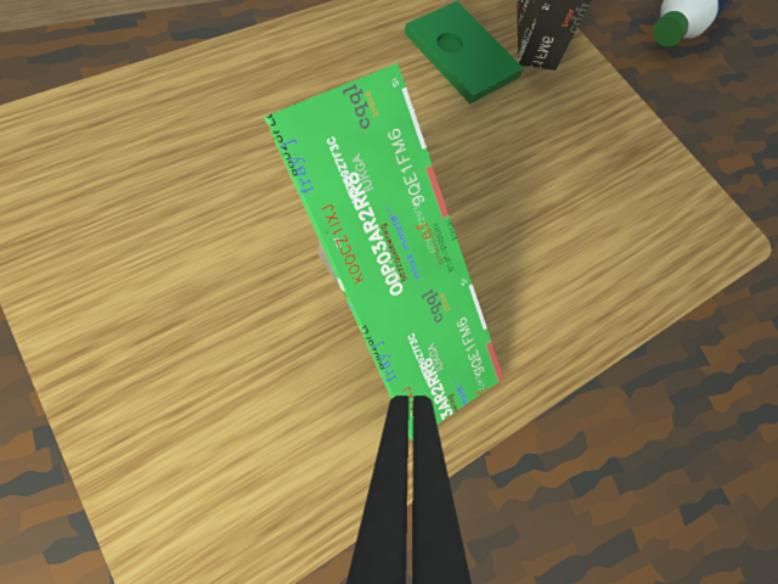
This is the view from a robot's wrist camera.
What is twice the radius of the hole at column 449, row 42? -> 2.6 centimeters
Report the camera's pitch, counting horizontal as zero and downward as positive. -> 67°
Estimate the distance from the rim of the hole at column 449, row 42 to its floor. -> 0.6 centimeters
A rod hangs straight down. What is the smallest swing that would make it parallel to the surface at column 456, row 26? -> 90°
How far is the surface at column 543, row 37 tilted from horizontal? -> 90°
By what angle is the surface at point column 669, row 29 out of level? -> 90°
